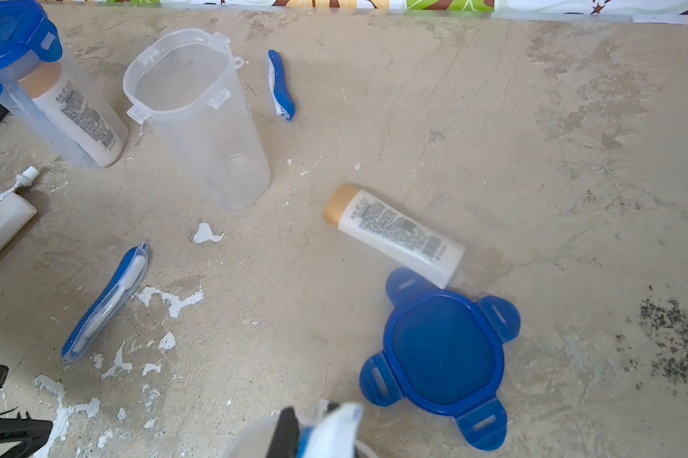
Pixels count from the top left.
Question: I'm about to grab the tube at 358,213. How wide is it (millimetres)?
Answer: Approx. 34 mm

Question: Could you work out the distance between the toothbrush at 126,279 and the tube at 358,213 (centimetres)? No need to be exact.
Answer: Approx. 22 cm

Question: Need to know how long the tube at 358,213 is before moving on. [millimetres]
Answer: Approx. 116 mm

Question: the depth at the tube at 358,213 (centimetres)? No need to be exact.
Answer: Approx. 32 cm

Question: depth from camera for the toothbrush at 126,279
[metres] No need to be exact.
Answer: Approx. 0.34 m

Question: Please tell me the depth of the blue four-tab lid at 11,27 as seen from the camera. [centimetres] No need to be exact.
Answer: Approx. 31 cm

